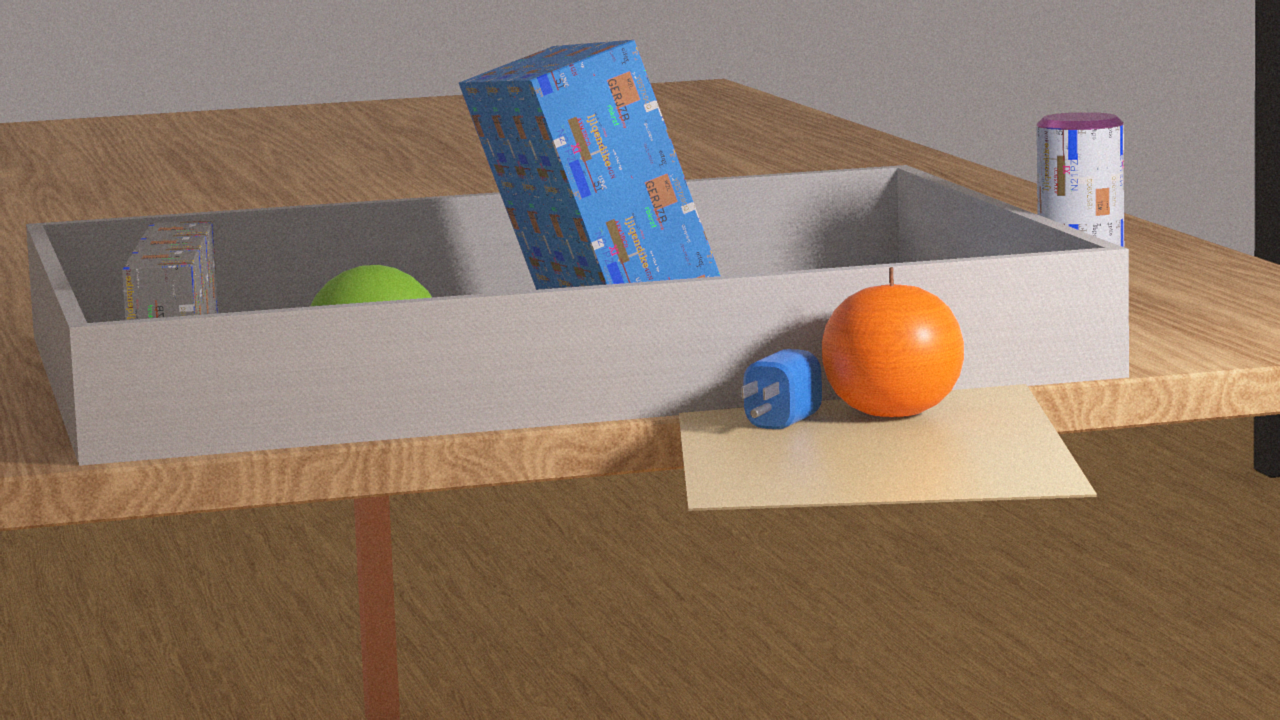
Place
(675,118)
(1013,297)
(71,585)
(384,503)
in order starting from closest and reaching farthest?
(1013,297) → (675,118) → (384,503) → (71,585)

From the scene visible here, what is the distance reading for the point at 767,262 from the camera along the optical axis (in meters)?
2.212

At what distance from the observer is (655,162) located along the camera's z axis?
72.33 inches

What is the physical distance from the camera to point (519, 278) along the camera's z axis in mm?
2172

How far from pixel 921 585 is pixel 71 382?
9.256ft

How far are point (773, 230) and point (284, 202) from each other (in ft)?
2.035

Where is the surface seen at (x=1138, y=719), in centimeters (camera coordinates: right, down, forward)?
(59.0, 42.6, 383.0)

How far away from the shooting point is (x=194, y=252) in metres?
1.864

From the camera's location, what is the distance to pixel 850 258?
222.6 centimetres

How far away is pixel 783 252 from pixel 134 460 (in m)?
0.617

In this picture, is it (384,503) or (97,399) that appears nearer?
(97,399)

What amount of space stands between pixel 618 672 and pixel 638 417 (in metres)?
2.321

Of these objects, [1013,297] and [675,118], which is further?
[675,118]

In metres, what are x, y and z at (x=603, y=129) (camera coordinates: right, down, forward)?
(-0.021, -0.130, 1.828)

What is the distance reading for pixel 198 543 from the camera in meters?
4.827

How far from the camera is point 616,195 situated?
1.833 meters

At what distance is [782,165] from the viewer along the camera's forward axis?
2.815 m
